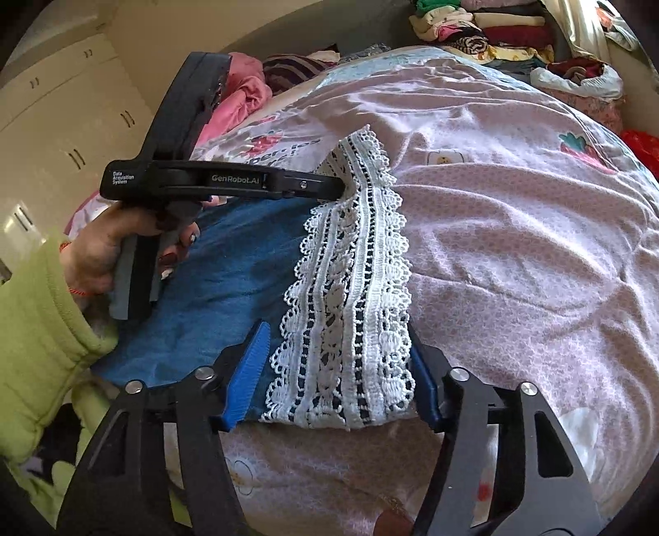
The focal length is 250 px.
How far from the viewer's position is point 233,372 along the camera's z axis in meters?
0.076

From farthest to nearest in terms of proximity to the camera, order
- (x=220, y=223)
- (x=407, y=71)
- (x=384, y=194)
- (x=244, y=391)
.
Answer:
(x=407, y=71) > (x=220, y=223) > (x=384, y=194) > (x=244, y=391)

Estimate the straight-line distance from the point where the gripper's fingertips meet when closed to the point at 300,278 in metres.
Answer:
0.037

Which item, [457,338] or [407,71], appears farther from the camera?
[407,71]

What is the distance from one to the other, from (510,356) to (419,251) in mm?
74

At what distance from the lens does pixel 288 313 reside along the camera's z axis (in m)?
0.134

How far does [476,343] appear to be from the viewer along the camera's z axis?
0.092 meters

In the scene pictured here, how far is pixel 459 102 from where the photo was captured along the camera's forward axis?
0.224m

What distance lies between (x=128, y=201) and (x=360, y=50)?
2.038 meters

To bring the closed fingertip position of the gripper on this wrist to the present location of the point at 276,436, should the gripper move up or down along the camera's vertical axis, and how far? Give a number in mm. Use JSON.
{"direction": "down", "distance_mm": 49}

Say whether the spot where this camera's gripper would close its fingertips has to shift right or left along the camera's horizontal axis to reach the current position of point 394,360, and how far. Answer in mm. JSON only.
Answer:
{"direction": "right", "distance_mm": 23}

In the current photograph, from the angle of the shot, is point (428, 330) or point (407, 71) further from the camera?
point (407, 71)

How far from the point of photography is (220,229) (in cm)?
21.9

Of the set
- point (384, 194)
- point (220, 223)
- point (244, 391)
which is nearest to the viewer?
point (244, 391)

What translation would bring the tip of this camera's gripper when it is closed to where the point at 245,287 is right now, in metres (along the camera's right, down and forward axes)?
(-0.057, -0.020, 0.034)

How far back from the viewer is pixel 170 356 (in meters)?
0.156

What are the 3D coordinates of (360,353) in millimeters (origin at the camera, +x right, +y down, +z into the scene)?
(12, 33, 88)

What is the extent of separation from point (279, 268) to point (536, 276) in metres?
0.152

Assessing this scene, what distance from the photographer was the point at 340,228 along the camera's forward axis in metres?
0.150

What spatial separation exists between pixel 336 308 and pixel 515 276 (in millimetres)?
91

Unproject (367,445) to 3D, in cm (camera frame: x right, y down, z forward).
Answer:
(1.7, 7.8, 8.7)

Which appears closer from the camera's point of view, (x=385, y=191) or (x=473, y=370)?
(x=473, y=370)

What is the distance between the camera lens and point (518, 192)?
0.420ft

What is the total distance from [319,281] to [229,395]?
7.8 cm

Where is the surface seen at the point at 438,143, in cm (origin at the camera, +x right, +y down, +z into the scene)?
(9.2, -10.0, 18.1)

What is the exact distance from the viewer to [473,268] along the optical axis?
113 mm

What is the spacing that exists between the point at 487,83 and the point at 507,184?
0.302 m
